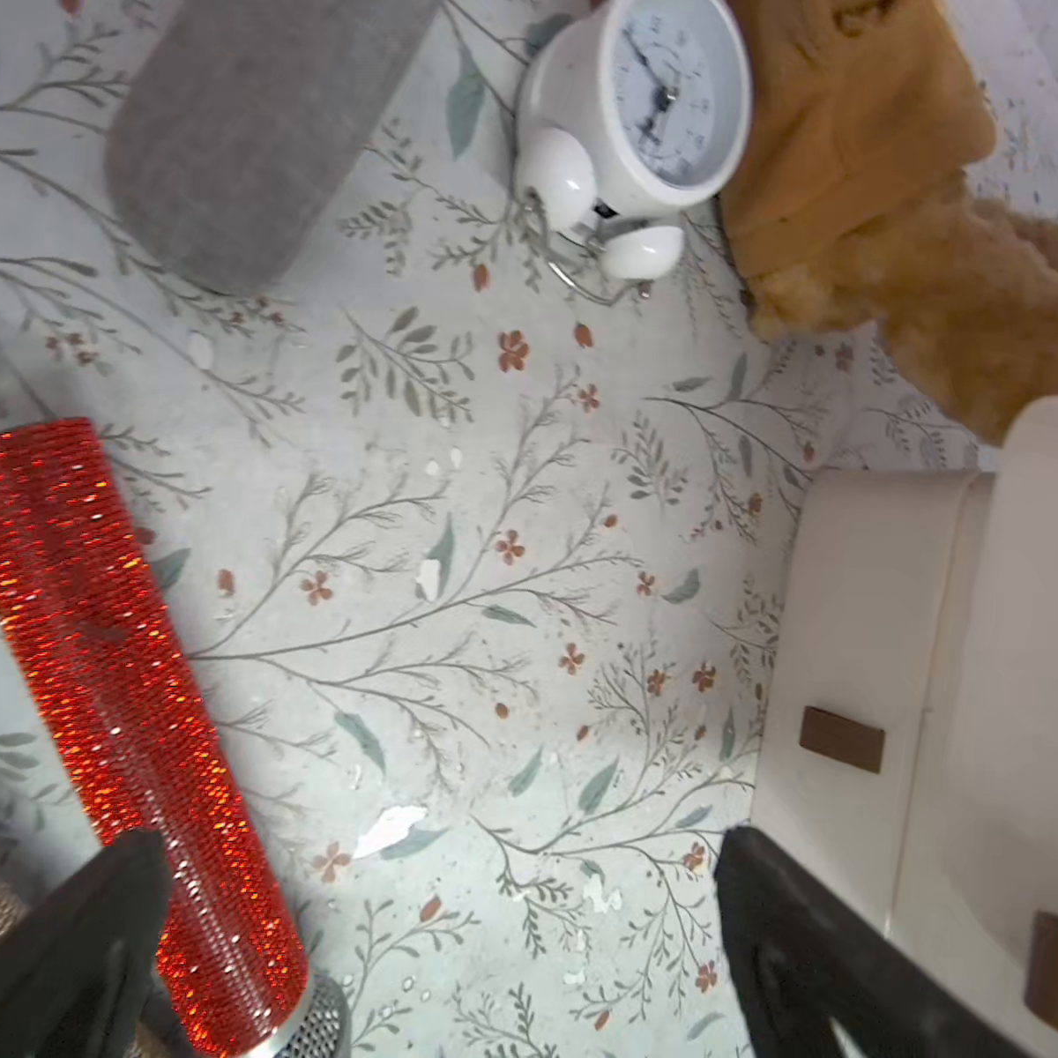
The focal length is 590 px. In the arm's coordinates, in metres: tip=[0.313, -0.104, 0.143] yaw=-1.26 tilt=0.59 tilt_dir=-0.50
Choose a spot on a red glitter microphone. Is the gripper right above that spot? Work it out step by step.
Red glitter microphone: at (29, 482)
Where the gripper would land: (291, 642)
Error right in the picture ~ -0.074 m
Error up in the picture ~ 0.057 m
Picture right, in the arm's axes = (cos(yaw), sin(yaw)) = (cos(-1.26), sin(-1.26)) = (0.306, -0.952)
Picture up, in the arm's axes = (-sin(yaw), cos(yaw)) = (0.952, 0.306)
Move = error right * picture right + error up * picture up = -0.074 * (0.306, -0.952) + 0.057 * (0.952, 0.306) = (0.032, 0.088) m
New position = tip + move = (0.313, -0.104) + (0.032, 0.088) = (0.345, -0.016) m
Length of the move = sqrt(0.032**2 + 0.088**2) = 0.094 m
Lined up (within 0.02 m)? 0.094 >= 0.02, so no
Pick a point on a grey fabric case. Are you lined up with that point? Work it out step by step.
Grey fabric case: at (264, 85)
Where the gripper would land: (291, 642)
Error right in the picture ~ -0.011 m
Error up in the picture ~ 0.162 m
Picture right, in the arm's axes = (cos(yaw), sin(yaw)) = (cos(-1.26), sin(-1.26)) = (0.306, -0.952)
Picture up, in the arm's axes = (-sin(yaw), cos(yaw)) = (0.952, 0.306)
Move = error right * picture right + error up * picture up = -0.011 * (0.306, -0.952) + 0.162 * (0.952, 0.306) = (0.151, 0.060) m
New position = tip + move = (0.313, -0.104) + (0.151, 0.060) = (0.464, -0.044) m
Length of the move = sqrt(0.151**2 + 0.060**2) = 0.162 m
Lined up (within 0.02 m)? 0.162 >= 0.02, so no
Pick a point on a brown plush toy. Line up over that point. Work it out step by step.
Brown plush toy: at (863, 236)
Where the gripper would land: (291, 642)
Error right in the picture ~ 0.220 m
Error up in the picture ~ 0.149 m
Picture right, in the arm's axes = (cos(yaw), sin(yaw)) = (cos(-1.26), sin(-1.26)) = (0.306, -0.952)
Picture up, in the arm's axes = (-sin(yaw), cos(yaw)) = (0.952, 0.306)
Move = error right * picture right + error up * picture up = 0.220 * (0.306, -0.952) + 0.149 * (0.952, 0.306) = (0.209, -0.164) m
New position = tip + move = (0.313, -0.104) + (0.209, -0.164) = (0.522, -0.268) m
Length of the move = sqrt(0.209**2 + (-0.164)**2) = 0.266 m
Lined up to begin with (within 0.02 m)? 0.266 >= 0.02, so no
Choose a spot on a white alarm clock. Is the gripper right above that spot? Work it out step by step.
White alarm clock: at (634, 93)
Where the gripper would land: (291, 642)
Error right in the picture ~ 0.118 m
Error up in the picture ~ 0.189 m
Picture right, in the arm's axes = (cos(yaw), sin(yaw)) = (cos(-1.26), sin(-1.26)) = (0.306, -0.952)
Picture up, in the arm's axes = (-sin(yaw), cos(yaw)) = (0.952, 0.306)
Move = error right * picture right + error up * picture up = 0.118 * (0.306, -0.952) + 0.189 * (0.952, 0.306) = (0.216, -0.055) m
New position = tip + move = (0.313, -0.104) + (0.216, -0.055) = (0.529, -0.159) m
Length of the move = sqrt(0.216**2 + (-0.055)**2) = 0.223 m
Lined up (within 0.02 m)? 0.223 >= 0.02, so no
